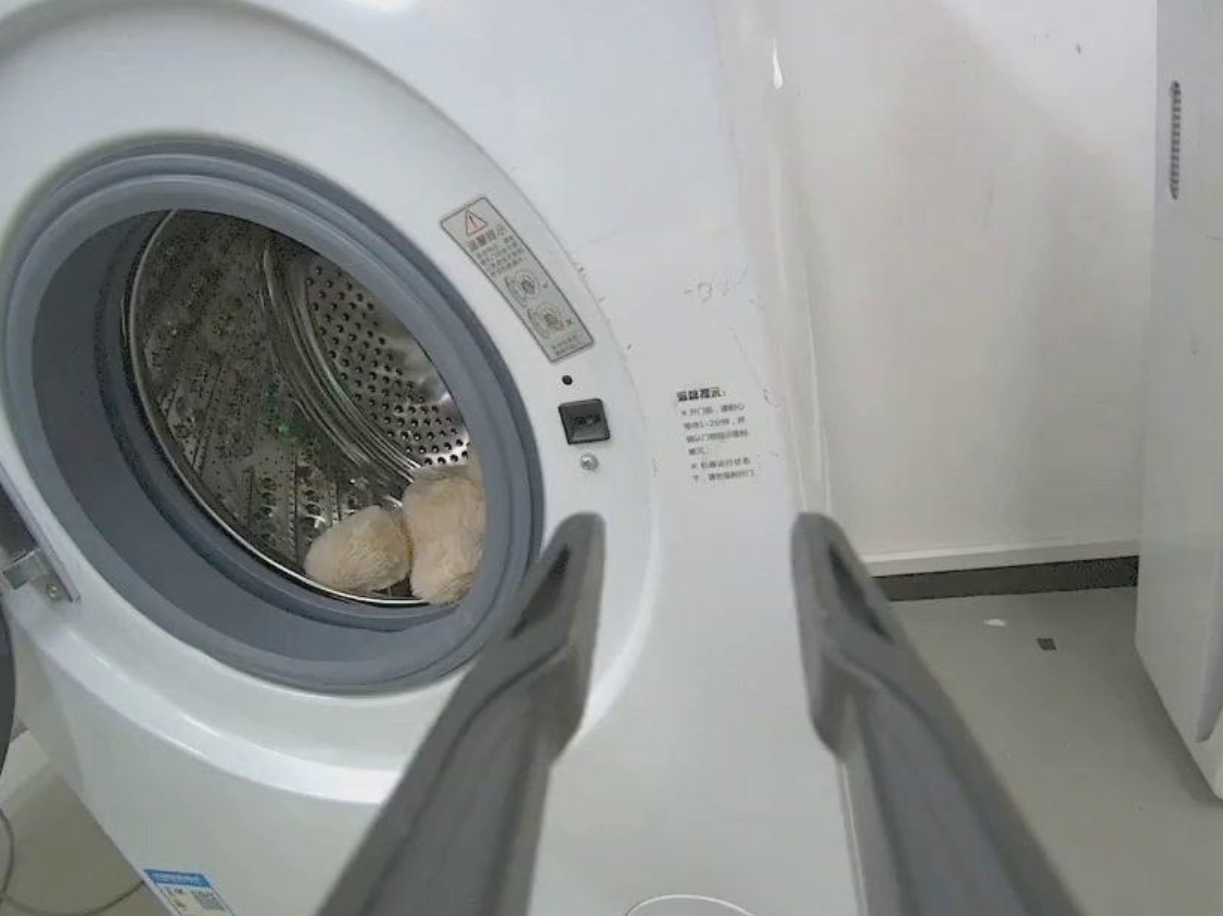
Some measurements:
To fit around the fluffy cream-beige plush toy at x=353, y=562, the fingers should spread 3.2 inches.
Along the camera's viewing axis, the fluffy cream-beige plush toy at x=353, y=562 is 22.9 inches out.
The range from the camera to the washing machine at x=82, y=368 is 18.4 inches.
